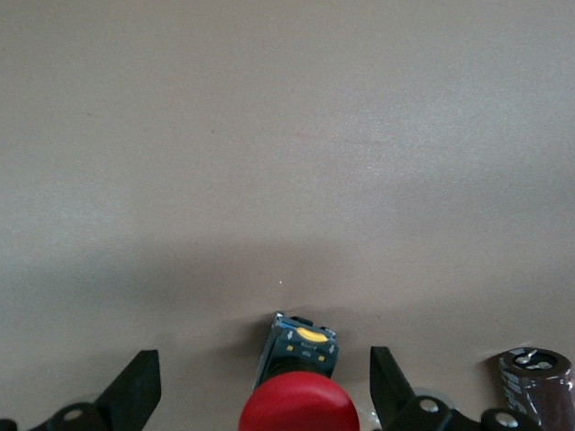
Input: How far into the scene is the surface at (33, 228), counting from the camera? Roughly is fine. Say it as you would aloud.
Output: eighteen centimetres
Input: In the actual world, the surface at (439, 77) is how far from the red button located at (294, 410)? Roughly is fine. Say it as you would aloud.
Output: sixteen centimetres
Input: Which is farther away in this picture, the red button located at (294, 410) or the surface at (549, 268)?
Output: the surface at (549, 268)
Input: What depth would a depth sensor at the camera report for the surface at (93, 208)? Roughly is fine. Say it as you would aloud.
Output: eighteen centimetres
